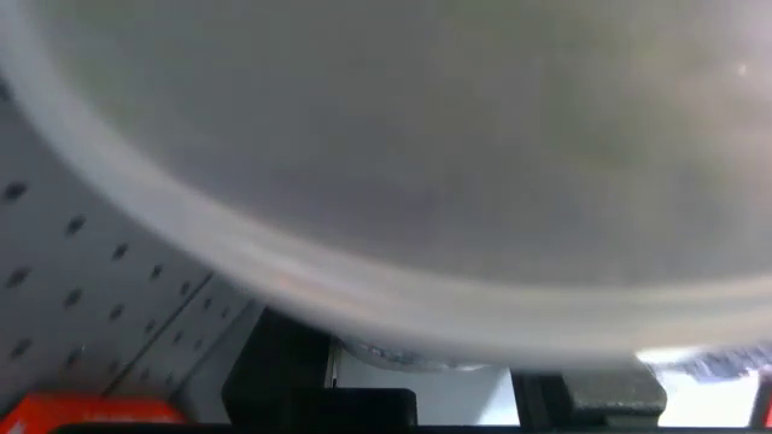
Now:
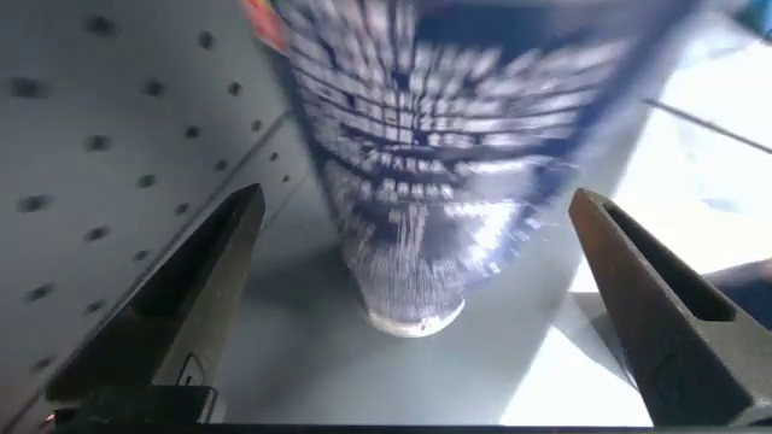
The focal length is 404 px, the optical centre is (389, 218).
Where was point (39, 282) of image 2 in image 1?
[151, 268]
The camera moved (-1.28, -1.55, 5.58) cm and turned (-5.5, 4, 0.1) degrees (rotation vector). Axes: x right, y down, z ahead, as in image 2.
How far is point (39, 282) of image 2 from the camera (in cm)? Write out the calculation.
Match in image 1: (151, 268)
Lens distortion: small
Without the rotation = (151, 268) rotated by (5.5, -4, -0.1) degrees = (113, 231)
Parallax in x = 113 - 39 = 74 px
Pixels from centre = 113 - 389 = -276 px
Depth = (focal length × move right - pixels from centre × move ahead) / parallax = (404 × (-1.28) - (-276) × 5.58) / 74 = (-517.12 - (-1540.08)) / 74 = 1022.96 / 74 = 13.8 cm
